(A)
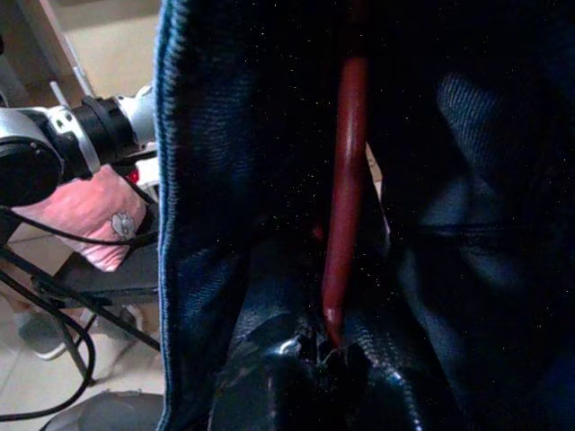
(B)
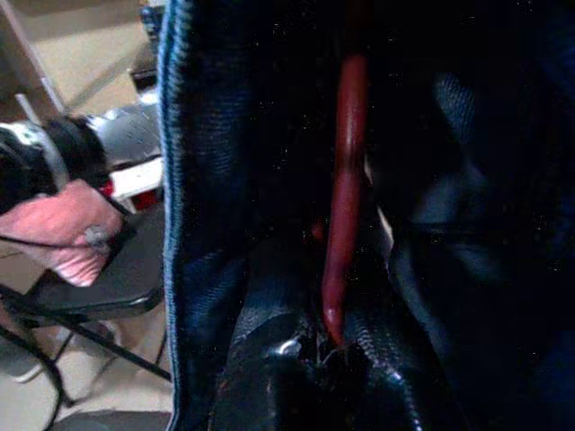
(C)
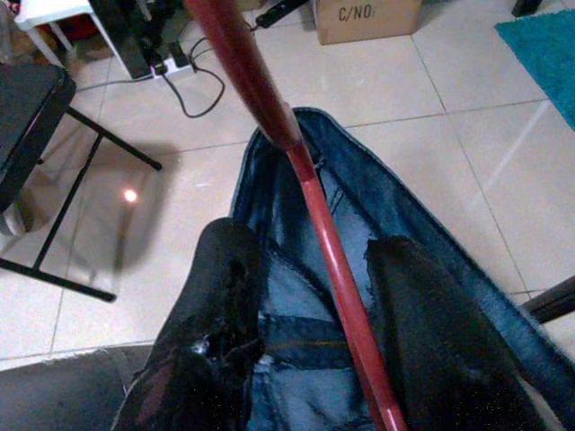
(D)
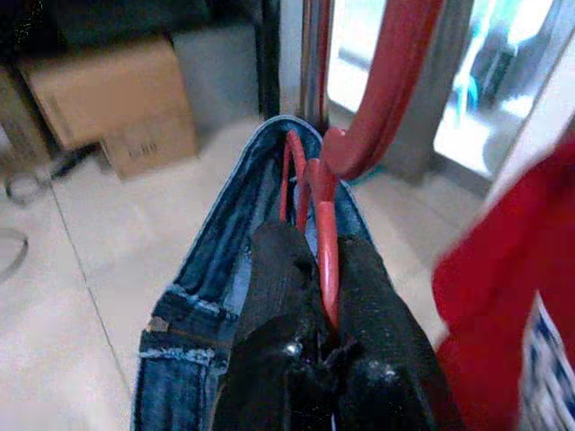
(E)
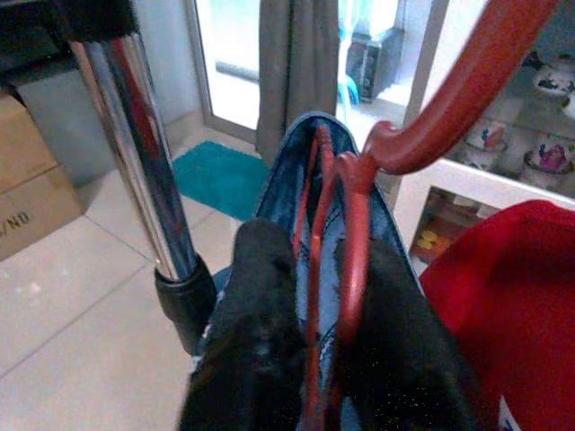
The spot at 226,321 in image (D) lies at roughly 21.7 cm from the camera.
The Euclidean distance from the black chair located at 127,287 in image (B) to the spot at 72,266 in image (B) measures 14.5 cm.
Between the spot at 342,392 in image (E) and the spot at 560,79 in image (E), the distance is 79.5 cm.
